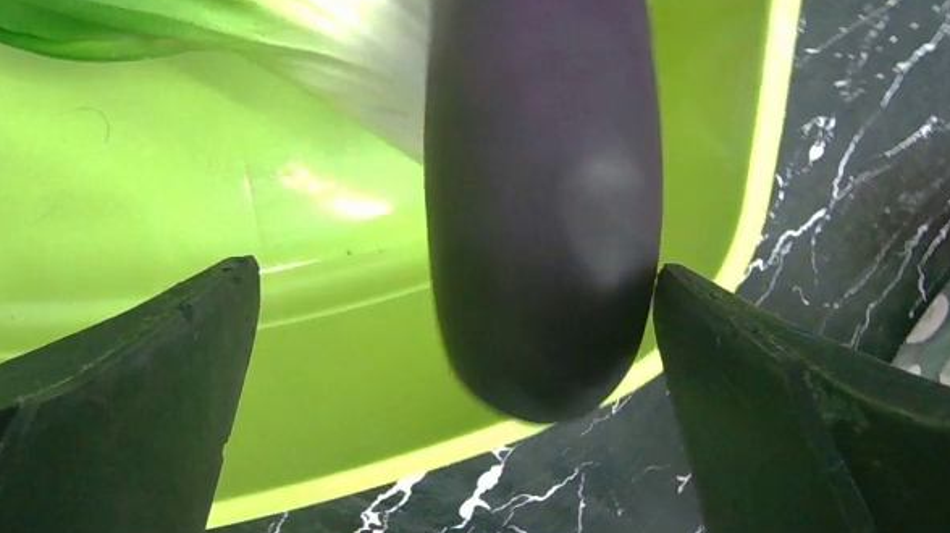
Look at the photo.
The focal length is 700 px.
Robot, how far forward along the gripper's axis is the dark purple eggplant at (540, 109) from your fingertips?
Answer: Something like 1.1 centimetres.
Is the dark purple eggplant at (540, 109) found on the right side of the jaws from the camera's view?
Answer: Yes.
